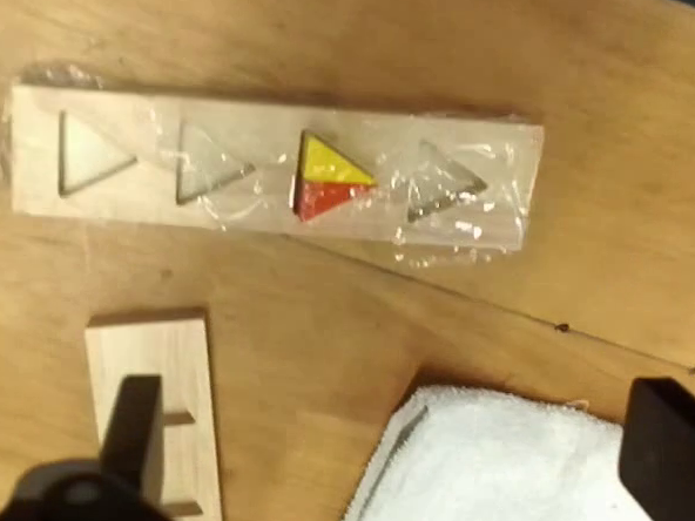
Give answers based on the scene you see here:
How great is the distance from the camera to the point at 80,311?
372mm

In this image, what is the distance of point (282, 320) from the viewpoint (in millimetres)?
388

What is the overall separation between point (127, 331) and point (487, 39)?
0.636 feet

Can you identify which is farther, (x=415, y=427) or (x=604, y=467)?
(x=604, y=467)

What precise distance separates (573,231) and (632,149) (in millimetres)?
41

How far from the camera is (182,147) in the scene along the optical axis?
0.343 m

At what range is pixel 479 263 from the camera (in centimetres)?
39.3

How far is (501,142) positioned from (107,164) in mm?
161

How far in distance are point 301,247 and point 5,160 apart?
0.431 ft

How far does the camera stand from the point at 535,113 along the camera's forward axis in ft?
1.234

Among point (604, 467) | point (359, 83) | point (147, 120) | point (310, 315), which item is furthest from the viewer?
point (604, 467)

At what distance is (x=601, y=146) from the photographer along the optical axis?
1.263 feet

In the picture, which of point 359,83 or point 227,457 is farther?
point 227,457

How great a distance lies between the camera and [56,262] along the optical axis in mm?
364

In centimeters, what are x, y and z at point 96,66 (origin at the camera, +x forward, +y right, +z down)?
(34.3, -10.2, -7.9)

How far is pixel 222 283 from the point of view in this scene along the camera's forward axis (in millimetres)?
378

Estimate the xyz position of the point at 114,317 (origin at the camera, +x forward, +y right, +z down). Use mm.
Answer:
(373, -104, 25)

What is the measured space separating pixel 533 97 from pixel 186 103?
14.5 cm

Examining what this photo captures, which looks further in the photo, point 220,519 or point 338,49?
point 220,519

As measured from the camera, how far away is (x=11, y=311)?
0.367 meters

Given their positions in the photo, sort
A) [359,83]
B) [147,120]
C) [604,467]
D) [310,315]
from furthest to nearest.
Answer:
[604,467] > [310,315] > [359,83] > [147,120]

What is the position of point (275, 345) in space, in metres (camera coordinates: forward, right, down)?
(0.391, -0.033, 0.039)

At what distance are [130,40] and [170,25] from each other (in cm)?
1.7
